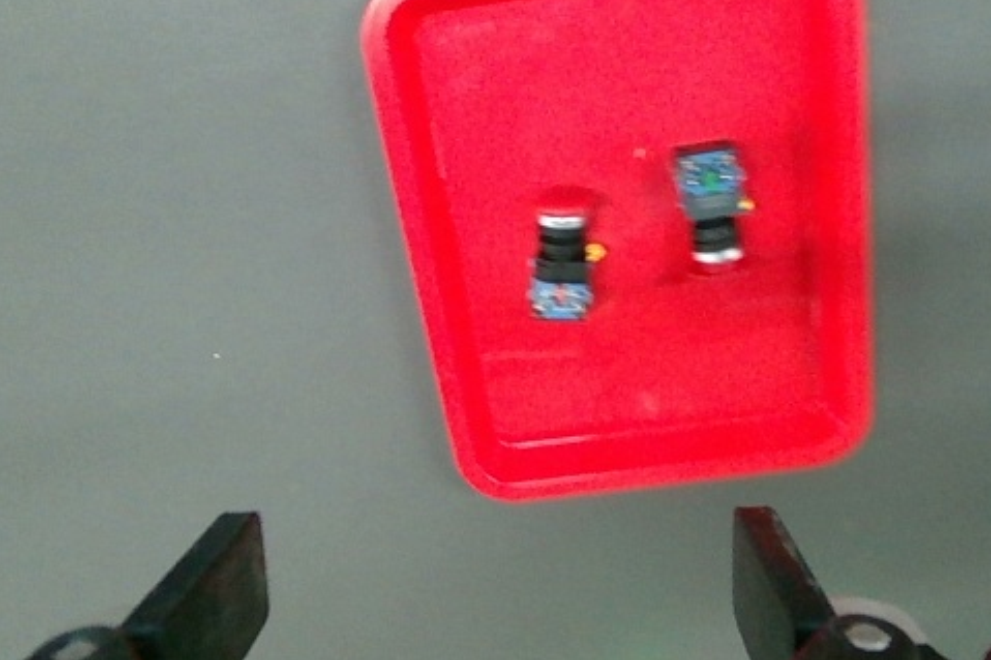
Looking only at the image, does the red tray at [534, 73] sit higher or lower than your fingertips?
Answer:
higher
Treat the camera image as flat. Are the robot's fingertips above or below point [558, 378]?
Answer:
below
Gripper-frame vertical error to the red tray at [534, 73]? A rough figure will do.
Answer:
up 14 centimetres
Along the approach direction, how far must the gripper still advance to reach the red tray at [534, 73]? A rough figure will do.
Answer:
31 centimetres
